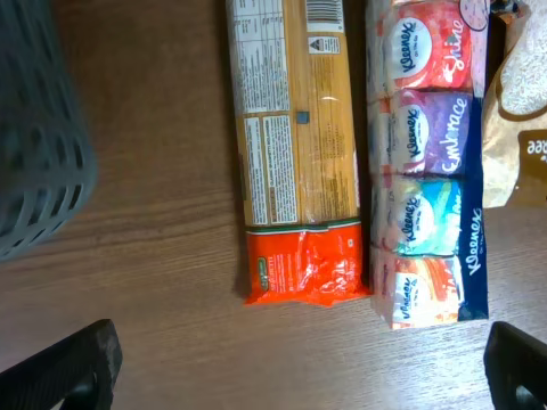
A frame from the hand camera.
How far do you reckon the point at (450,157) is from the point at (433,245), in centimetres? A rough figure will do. 6 centimetres
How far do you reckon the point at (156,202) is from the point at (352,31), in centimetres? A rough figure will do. 20 centimetres
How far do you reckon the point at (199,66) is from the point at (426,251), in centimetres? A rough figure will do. 21 centimetres
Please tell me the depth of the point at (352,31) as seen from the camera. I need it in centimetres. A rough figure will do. 28 centimetres
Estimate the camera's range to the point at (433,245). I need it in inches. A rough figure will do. 9 inches
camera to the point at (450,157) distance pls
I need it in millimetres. 229 millimetres
